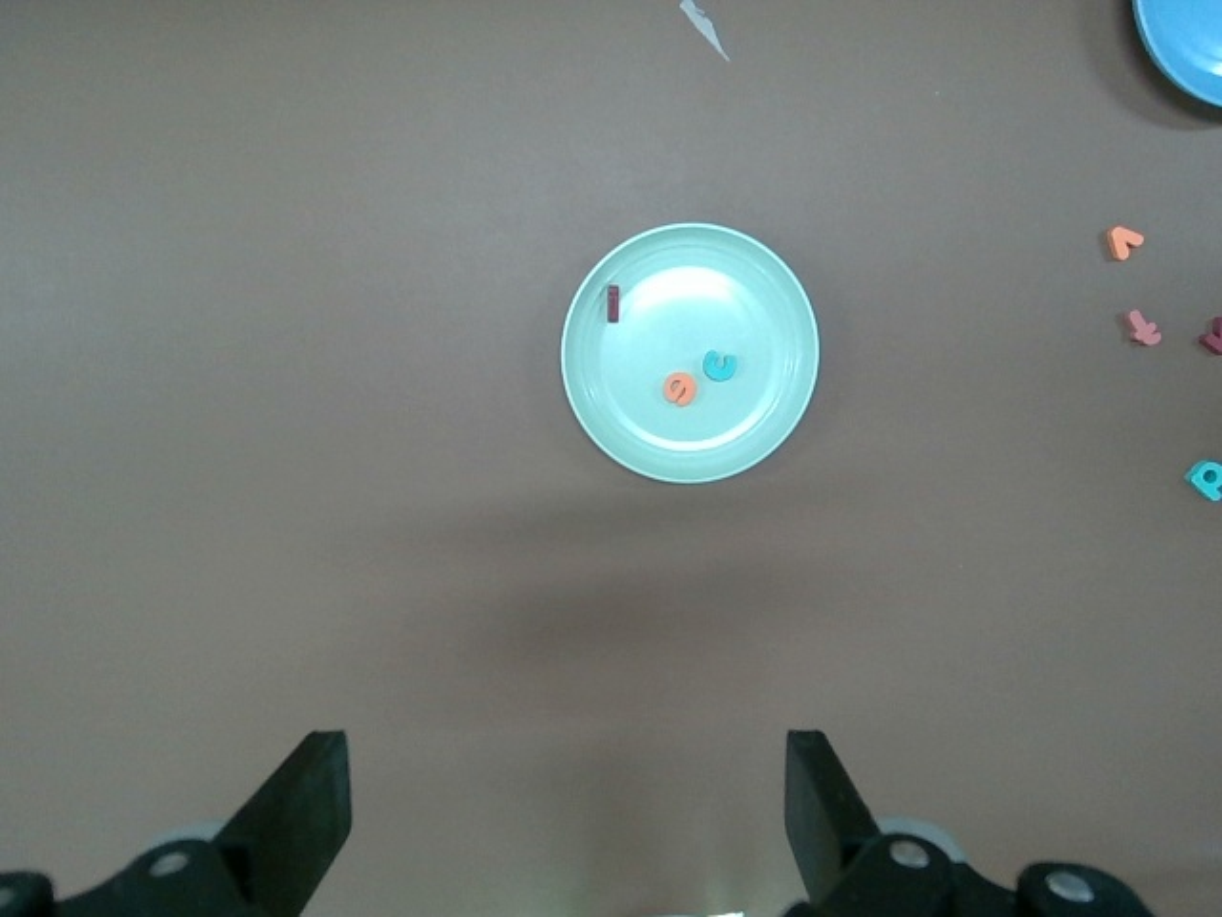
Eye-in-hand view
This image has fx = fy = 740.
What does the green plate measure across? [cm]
19.7 cm
